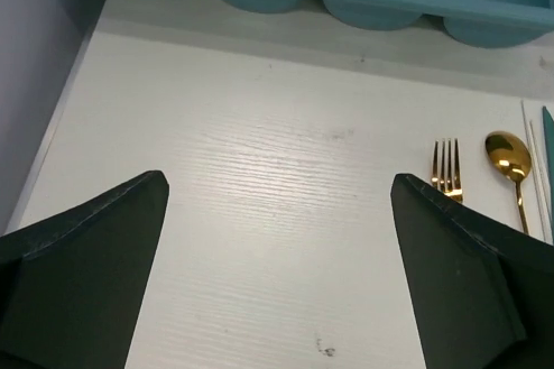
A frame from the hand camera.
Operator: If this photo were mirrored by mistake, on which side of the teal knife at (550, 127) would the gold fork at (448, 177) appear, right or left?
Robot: Right
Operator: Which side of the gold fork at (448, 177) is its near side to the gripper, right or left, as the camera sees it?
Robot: Left
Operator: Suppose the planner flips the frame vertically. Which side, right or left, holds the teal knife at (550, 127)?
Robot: Right
